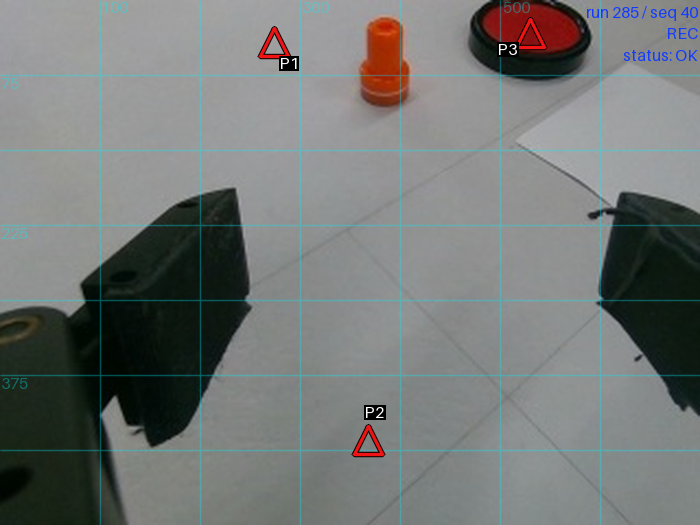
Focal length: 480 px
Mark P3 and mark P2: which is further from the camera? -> mark P3
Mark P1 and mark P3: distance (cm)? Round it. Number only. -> 15
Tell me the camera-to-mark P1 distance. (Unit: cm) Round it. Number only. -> 28
